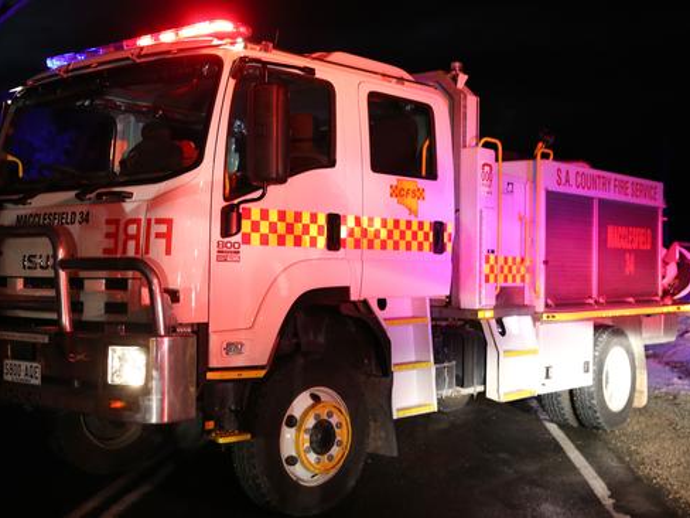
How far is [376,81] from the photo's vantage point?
6.14 meters

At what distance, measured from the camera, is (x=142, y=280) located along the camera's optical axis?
15.9 feet

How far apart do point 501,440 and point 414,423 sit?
3.34ft

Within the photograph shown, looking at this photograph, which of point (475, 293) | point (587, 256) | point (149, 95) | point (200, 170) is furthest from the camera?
point (587, 256)

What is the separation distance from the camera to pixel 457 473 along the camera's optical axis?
6.66 metres

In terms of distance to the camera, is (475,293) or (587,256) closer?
(475,293)

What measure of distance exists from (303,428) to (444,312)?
6.64 ft

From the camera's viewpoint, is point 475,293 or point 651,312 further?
point 651,312

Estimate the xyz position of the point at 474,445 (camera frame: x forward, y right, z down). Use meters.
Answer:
(7.69, 1.15, 1.65)

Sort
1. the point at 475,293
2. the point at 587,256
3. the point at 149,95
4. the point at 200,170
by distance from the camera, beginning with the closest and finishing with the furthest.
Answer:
the point at 200,170
the point at 149,95
the point at 475,293
the point at 587,256

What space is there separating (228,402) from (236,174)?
1376mm

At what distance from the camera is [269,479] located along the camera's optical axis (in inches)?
207

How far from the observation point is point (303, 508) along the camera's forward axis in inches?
214

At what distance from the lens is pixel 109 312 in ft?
16.4

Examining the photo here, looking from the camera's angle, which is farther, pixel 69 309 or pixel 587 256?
pixel 587 256

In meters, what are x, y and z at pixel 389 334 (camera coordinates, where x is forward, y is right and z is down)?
(6.10, 0.31, 0.53)

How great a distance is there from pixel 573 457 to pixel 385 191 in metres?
2.98

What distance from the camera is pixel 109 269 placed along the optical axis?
4.76m

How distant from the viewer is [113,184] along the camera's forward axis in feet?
17.0

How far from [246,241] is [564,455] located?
3787 mm

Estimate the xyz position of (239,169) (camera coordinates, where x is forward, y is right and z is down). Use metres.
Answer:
(5.21, -0.64, -0.55)

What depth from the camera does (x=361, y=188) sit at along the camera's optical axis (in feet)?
19.4

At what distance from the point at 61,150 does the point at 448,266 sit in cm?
311
